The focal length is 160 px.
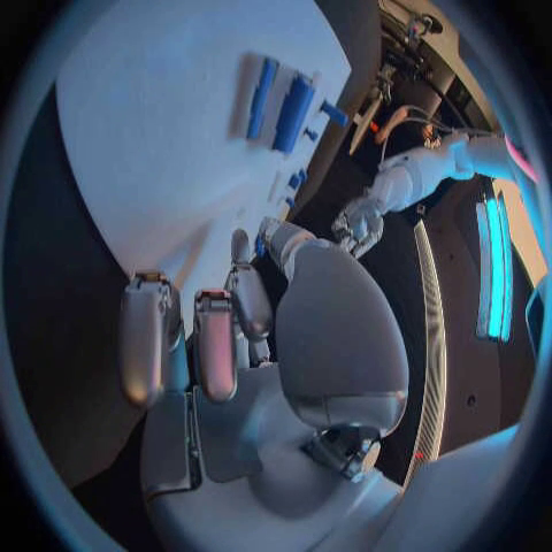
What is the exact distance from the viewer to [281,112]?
0.109m

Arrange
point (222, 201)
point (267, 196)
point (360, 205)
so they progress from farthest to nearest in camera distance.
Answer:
1. point (360, 205)
2. point (267, 196)
3. point (222, 201)

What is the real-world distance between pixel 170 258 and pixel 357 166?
227.7cm

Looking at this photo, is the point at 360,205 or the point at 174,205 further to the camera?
the point at 360,205

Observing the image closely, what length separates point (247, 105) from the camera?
0.312 feet

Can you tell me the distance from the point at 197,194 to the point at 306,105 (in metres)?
0.116

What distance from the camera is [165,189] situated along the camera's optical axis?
0.084m

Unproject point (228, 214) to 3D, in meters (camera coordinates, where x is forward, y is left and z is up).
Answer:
(0.177, 0.054, 0.059)

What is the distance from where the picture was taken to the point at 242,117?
100 mm

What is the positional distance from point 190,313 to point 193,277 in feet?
0.202

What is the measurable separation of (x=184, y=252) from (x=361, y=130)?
1.746m

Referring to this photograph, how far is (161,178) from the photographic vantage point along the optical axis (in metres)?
0.077

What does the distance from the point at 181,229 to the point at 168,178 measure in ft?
0.146

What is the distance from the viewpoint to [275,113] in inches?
4.24

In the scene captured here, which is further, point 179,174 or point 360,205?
point 360,205

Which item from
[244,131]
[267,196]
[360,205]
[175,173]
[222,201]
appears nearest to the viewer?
[175,173]

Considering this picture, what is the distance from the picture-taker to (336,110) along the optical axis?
16.7 cm

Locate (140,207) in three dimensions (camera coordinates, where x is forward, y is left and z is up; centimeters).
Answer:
(7.3, 8.4, 3.5)

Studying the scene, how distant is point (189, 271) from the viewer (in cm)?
16.7

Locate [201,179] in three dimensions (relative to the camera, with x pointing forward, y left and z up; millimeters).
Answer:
(110, 58, 63)

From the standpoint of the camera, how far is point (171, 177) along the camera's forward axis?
0.274 ft

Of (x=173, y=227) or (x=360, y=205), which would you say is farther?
(x=360, y=205)

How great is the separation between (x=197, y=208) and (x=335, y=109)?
8.77 inches
